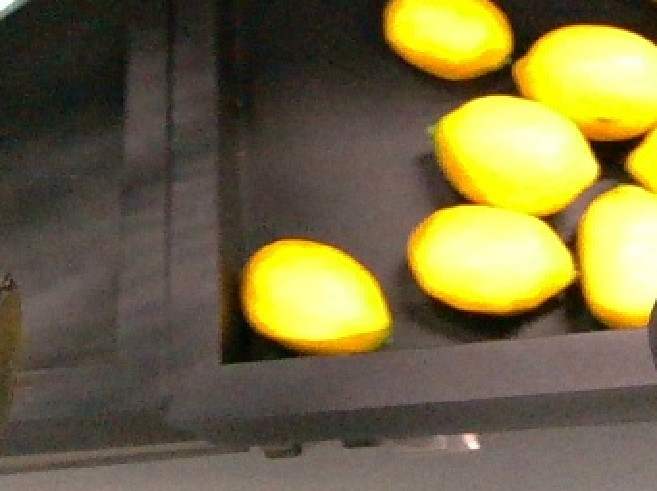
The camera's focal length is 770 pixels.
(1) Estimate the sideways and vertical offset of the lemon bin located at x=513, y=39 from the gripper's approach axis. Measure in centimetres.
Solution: right: 14.3, then down: 12.2
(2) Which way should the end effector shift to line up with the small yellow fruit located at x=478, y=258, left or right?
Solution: right
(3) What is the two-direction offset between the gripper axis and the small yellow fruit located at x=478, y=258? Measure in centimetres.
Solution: right: 9.5, then down: 17.8
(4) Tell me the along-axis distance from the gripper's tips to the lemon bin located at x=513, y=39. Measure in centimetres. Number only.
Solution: 37.6
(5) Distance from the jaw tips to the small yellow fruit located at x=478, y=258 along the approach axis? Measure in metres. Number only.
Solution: 0.227
